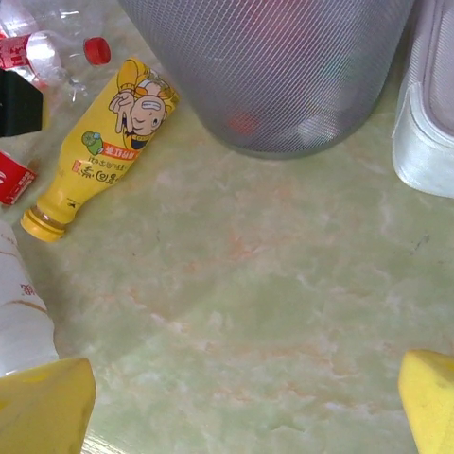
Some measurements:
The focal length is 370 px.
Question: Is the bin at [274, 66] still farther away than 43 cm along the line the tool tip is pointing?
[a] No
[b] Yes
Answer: a

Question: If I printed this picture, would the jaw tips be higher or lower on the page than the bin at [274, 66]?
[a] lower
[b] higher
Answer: a

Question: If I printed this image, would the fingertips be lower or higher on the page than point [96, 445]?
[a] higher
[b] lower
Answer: a

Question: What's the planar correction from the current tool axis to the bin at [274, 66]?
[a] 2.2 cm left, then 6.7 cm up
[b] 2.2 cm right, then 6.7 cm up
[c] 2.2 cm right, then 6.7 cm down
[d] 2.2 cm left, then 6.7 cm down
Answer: b

